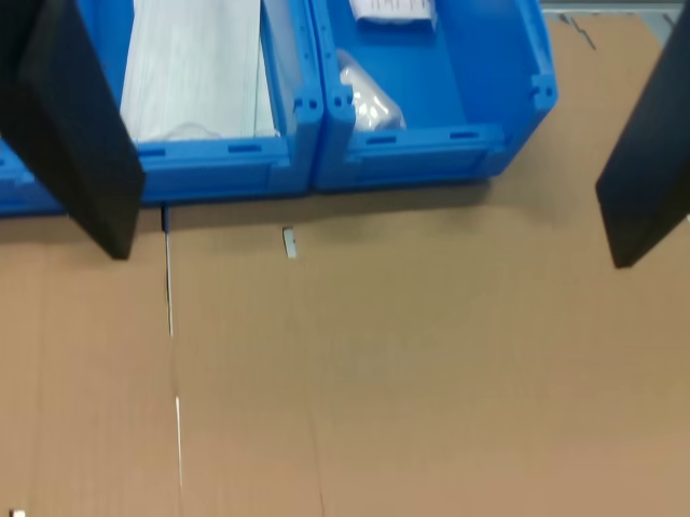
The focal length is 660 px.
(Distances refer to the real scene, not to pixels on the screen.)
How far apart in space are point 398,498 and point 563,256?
0.718 feet

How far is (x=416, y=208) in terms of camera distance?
493mm

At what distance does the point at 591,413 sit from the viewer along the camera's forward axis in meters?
0.414

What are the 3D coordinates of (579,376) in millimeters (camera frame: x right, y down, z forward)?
(148, 77, 429)

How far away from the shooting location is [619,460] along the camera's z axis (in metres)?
0.398

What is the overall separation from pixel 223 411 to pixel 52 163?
1.013ft

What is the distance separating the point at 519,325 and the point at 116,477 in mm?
262

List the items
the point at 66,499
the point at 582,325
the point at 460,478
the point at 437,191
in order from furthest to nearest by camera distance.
the point at 437,191
the point at 582,325
the point at 460,478
the point at 66,499

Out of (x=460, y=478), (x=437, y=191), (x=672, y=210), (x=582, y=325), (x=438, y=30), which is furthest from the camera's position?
(x=438, y=30)

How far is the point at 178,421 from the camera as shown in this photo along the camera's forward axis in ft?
1.236

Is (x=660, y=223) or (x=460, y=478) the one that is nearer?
(x=660, y=223)

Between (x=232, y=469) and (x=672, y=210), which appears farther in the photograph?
(x=232, y=469)

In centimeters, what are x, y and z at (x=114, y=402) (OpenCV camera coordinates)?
(-13.1, 8.2, 37.8)

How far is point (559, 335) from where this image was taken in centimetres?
44.5

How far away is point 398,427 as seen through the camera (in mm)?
392

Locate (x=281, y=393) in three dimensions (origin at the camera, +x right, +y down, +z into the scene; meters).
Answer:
(-0.039, 0.081, 0.394)

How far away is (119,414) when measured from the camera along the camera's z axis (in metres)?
0.375

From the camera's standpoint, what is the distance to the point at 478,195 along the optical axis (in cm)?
50.9

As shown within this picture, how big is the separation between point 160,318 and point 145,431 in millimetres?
72

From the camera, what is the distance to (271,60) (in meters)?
0.513

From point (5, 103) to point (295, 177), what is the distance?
0.366 meters

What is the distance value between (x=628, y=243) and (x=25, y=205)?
0.401 meters

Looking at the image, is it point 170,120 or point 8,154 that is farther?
point 170,120
